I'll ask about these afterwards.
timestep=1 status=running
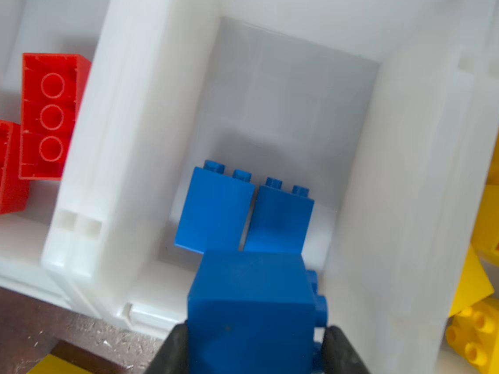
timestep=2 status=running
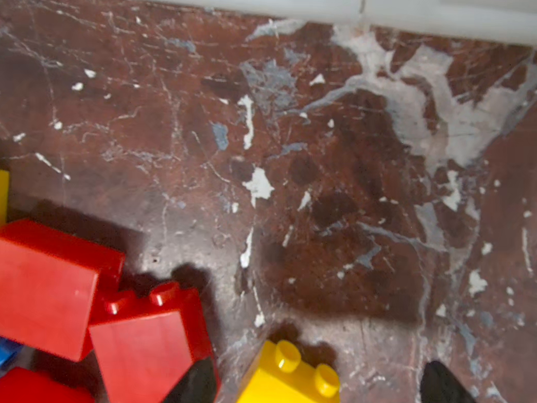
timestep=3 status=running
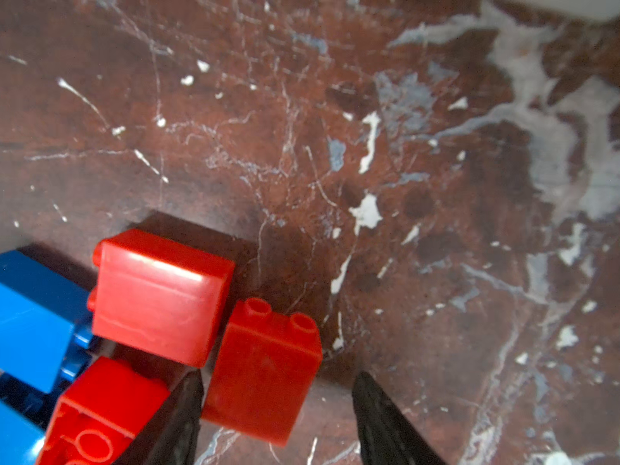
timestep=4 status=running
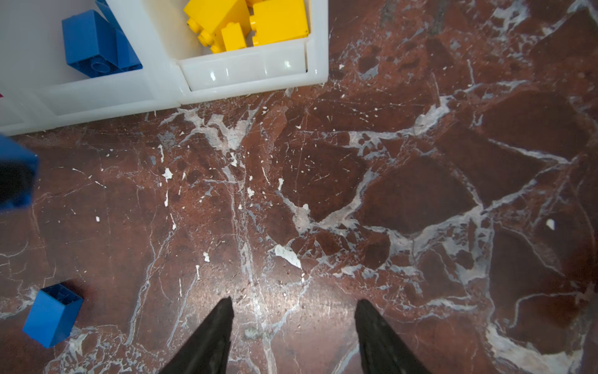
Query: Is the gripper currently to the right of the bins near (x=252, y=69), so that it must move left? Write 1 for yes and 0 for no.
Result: 1
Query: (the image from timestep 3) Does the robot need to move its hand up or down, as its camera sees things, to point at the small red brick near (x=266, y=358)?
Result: To line up on the small red brick near (x=266, y=358), the camera view shows the gripper should go up.
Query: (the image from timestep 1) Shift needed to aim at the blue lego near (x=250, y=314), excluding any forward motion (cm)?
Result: The end effector points straight at the blue lego near (x=250, y=314) after shifting 0.0 cm right and 1.3 cm up.
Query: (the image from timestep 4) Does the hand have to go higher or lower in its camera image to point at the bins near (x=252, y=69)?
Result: Per the wrist feed, pointing the jaws at the bins near (x=252, y=69) needs a move up.
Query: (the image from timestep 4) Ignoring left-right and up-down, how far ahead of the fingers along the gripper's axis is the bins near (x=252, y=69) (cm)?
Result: The bins near (x=252, y=69) lie ahead of the gripper tips, along the gripper axis, by 11.2 cm.
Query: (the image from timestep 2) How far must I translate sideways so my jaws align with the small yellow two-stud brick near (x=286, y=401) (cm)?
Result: The left/right gap between the gripper fingers and the small yellow two-stud brick near (x=286, y=401) measures 0.8 cm left.
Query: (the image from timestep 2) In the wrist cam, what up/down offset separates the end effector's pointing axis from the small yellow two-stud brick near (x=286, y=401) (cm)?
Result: In the eye-in-hand camera, the up/down gap between the gripper's aim and the small yellow two-stud brick near (x=286, y=401) is 2.6 cm down.
